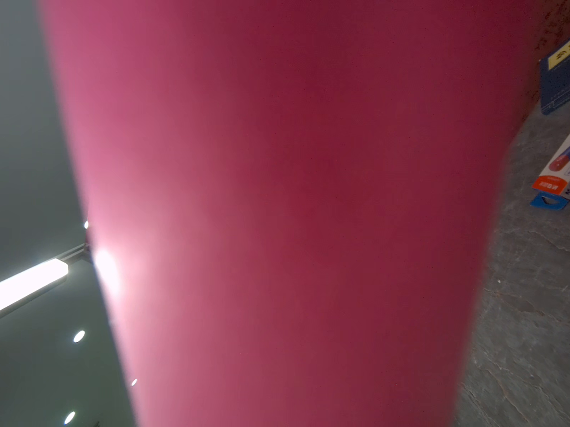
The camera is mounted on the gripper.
> What's the straight distance from pixel (484, 326) over to pixel (496, 353) in centimetres? Answer in JSON.
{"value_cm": 4.0}
> Quick one: pixel (554, 119) or pixel (533, 277), which is farther out from the camera? Answer in JSON.
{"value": "pixel (554, 119)"}
> Which lies at a shorter distance from the camera: pixel (46, 267) or pixel (495, 247)? Answer in JSON.
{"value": "pixel (495, 247)"}
